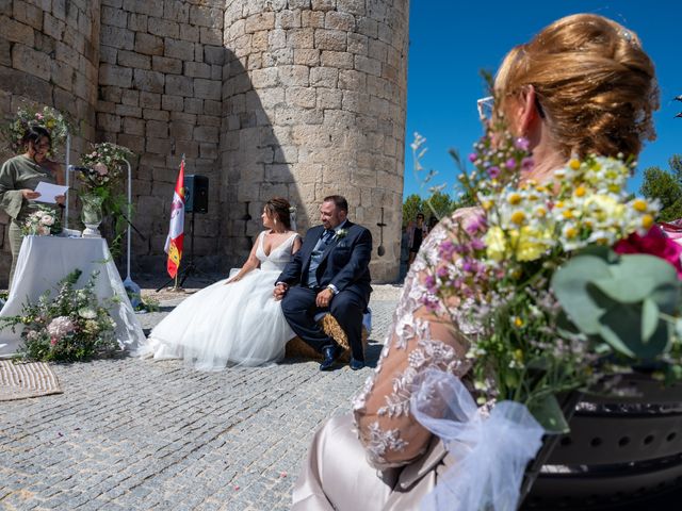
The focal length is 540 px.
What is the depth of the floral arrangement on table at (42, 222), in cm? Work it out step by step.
Edges: (22, 222), (62, 222)
True size ~ 31.7 cm
Size in pixels = 62 - 22 = 40 px
Distance = focal length * true size / size in pixels = 540 * 31.7 / 40 = 427.9 cm
